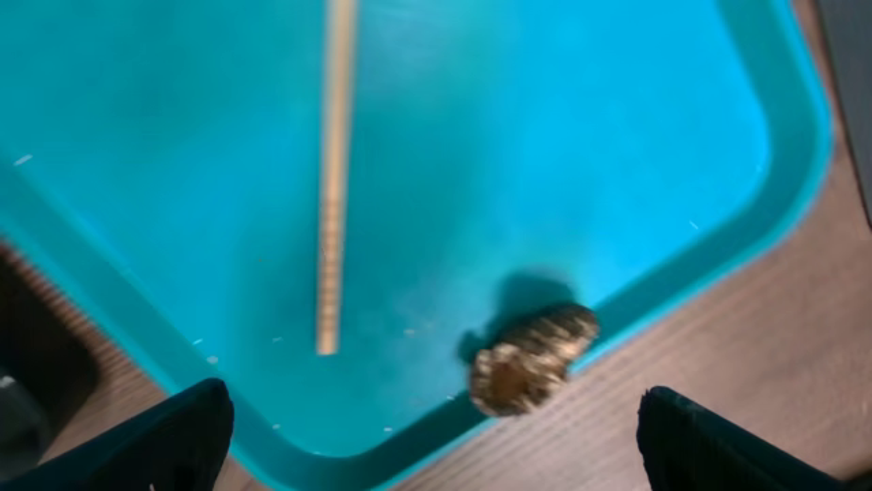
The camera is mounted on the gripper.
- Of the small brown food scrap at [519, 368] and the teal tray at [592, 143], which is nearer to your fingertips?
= small brown food scrap
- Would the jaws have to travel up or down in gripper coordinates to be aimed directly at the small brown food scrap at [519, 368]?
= down
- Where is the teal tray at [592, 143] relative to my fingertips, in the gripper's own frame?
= 6.8 cm to the right / 2.8 cm up / 12.3 cm forward
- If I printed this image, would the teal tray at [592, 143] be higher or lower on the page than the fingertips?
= higher
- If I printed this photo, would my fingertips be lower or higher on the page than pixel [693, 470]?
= higher
